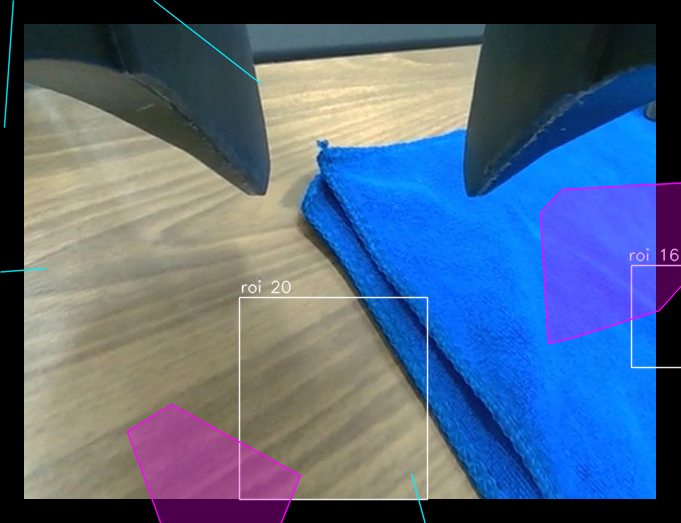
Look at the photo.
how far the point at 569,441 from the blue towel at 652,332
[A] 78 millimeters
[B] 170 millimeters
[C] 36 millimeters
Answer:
[A]
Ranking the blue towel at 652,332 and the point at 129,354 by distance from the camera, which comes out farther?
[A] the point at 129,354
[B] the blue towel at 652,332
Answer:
[B]
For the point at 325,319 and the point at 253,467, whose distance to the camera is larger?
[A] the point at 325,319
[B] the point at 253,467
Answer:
[A]
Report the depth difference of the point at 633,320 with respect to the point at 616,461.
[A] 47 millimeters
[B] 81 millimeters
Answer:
[A]
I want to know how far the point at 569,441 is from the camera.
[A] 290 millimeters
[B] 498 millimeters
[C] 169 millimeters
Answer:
[C]
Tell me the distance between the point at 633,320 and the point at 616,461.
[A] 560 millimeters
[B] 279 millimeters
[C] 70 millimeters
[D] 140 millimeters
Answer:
[C]
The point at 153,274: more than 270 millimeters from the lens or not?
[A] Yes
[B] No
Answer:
[B]
